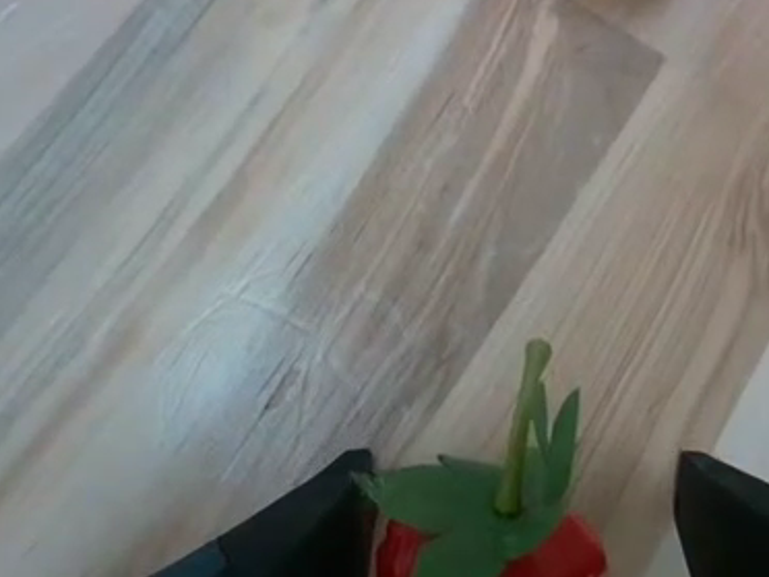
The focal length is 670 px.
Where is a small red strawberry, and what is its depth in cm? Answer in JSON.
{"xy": [488, 559], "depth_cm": 9.3}
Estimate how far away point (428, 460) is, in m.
0.105
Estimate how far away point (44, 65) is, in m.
0.108
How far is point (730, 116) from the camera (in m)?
0.116
